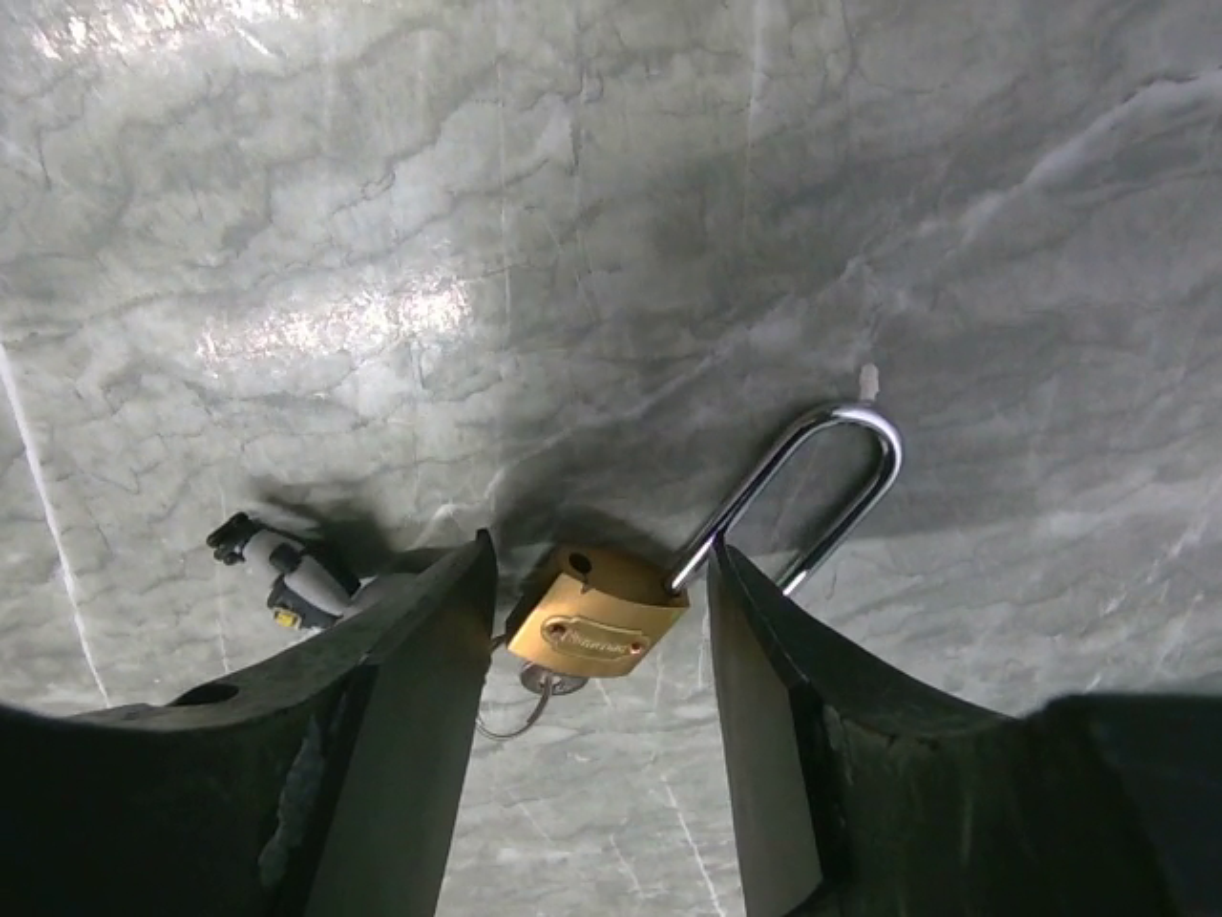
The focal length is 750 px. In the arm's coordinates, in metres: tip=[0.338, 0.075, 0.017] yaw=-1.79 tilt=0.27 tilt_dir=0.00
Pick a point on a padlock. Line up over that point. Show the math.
Padlock: at (604, 606)
Going straight down, the gripper lands at: (598, 547)
Offset right in the image ≈ 0.002 m
Offset up in the image ≈ -0.007 m
Image right, in the arm's axes = (cos(yaw), sin(yaw)) = (cos(-1.79), sin(-1.79)) = (-0.217, -0.976)
Image up, in the arm's axes = (-sin(yaw), cos(yaw)) = (0.976, -0.217)
Move = offset right · image right + offset up · image up = 0.002 · (-0.217, -0.976) + (-0.007) · (0.976, -0.217) = (-0.007, 0.000) m
New position = tip + move = (0.338, 0.075) + (-0.007, 0.000) = (0.331, 0.075) m
Distance to move = √((-0.007)² + 0.000²) = 0.007 m
Lined up before moving (within 0.02 m)? 0.007 < 0.02, so yes
